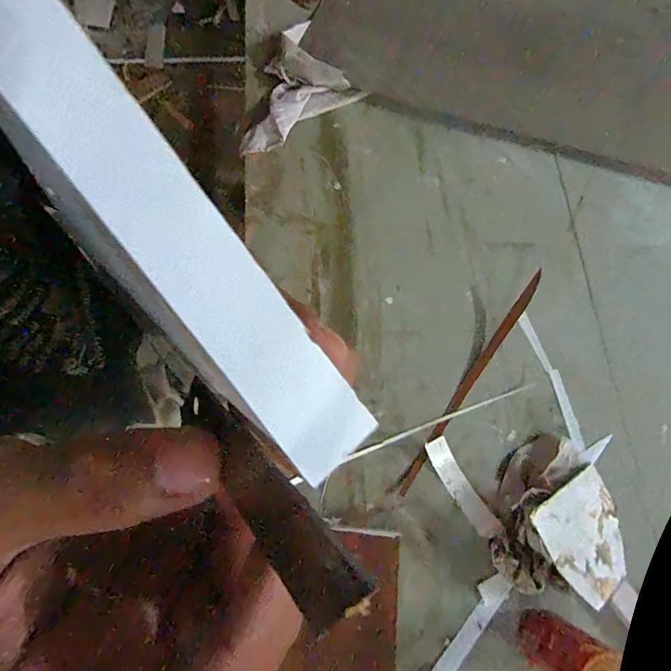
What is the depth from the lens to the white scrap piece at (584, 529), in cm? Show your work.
Edges: (559, 489), (614, 592)
Physical size across the line of sight ≈ 12.4 cm
Size in the image = √((614 - 559)² + (592 - 489)²) = 117 px
Focal length ≈ 410 px
Distance from the camera = focal length · physical size / size in the image = 410 · 12.4 / 117 = 43.5 cm
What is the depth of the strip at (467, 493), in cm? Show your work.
Edges: (431, 442), (493, 537)
Physical size across the line of sight ≈ 12.8 cm
Size in the image = √((493 - 431)² + (537 - 442)²) = 113 px
Distance from the camera = focal length · physical size / size in the image = 410 · 12.8 / 113 = 46.4 cm
